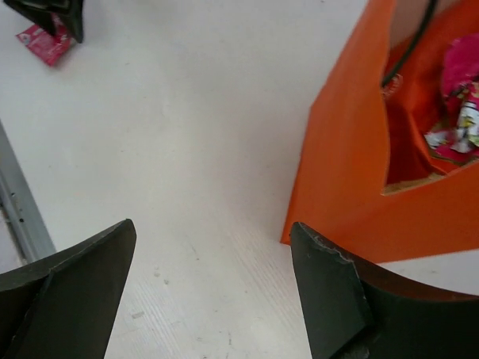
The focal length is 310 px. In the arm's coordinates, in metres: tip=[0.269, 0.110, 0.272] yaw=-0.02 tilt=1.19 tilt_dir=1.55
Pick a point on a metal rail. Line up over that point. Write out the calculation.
Metal rail: at (7, 191)
Where the gripper would land: (215, 267)
Error right in the picture ≈ -0.291 m
Error up in the picture ≈ 0.098 m
Picture right, in the arm's axes = (cos(yaw), sin(yaw)) = (cos(-0.02), sin(-0.02)) = (1.000, -0.020)
Picture up, in the arm's axes = (-sin(yaw), cos(yaw)) = (0.020, 1.000)
Move = error right × picture right + error up × picture up = -0.291 × (1.000, -0.020) + 0.098 × (0.020, 1.000) = (-0.289, 0.104) m
Goal = tip + move = (0.269, 0.110) + (-0.289, 0.104) = (-0.020, 0.214) m
Distance to move = √((-0.289)² + 0.104²) = 0.307 m
Lined up before moving (within 0.02 m)? 0.307 ≥ 0.02, so no
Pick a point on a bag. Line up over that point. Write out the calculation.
Bag: at (352, 175)
Where the gripper would land: (215, 267)
Error right in the picture ≈ 0.085 m
Error up in the picture ≈ 0.041 m
Picture right, in the arm's axes = (cos(yaw), sin(yaw)) = (cos(-0.02), sin(-0.02)) = (1.000, -0.020)
Picture up, in the arm's axes = (-sin(yaw), cos(yaw)) = (0.020, 1.000)
Move = error right × picture right + error up × picture up = 0.085 × (1.000, -0.020) + 0.041 × (0.020, 1.000) = (0.086, 0.039) m
Goal = tip + move = (0.269, 0.110) + (0.086, 0.039) = (0.355, 0.149) m
Distance to move = √(0.086² + 0.039²) = 0.094 m
Lined up before moving (within 0.02 m)? 0.094 ≥ 0.02, so no
